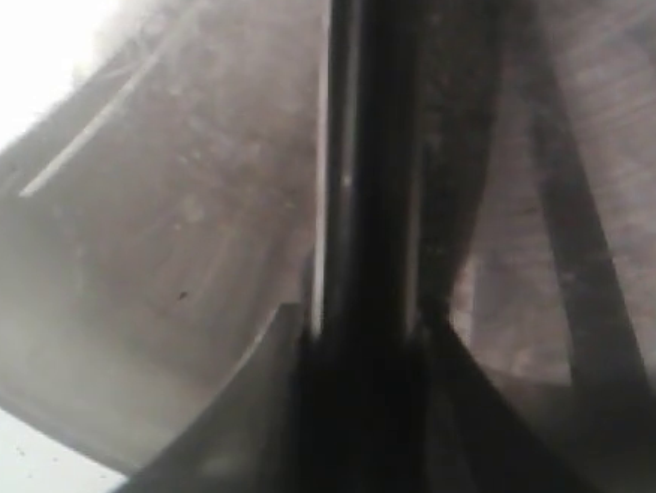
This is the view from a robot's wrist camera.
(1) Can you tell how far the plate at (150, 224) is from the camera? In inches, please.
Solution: About 5.4 in from the camera.
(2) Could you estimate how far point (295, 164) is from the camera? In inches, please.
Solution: 4.8 in or so.
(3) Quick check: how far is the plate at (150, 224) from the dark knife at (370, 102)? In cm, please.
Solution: approx 5.4 cm
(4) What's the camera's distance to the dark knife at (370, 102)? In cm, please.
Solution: I'd estimate 10.3 cm.
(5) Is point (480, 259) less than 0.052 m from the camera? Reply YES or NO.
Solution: NO
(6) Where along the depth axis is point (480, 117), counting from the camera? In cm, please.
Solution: Roughly 10.9 cm from the viewpoint.
